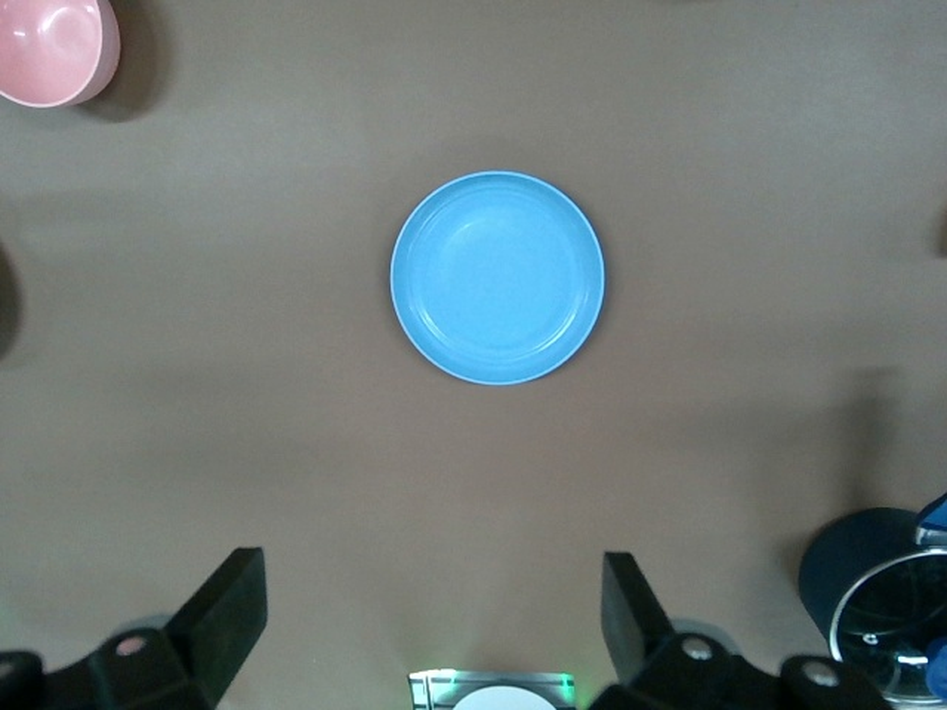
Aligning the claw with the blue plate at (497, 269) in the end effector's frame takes 3.4 centimetres right and 9.8 centimetres up.
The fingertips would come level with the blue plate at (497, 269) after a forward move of 39.8 centimetres.
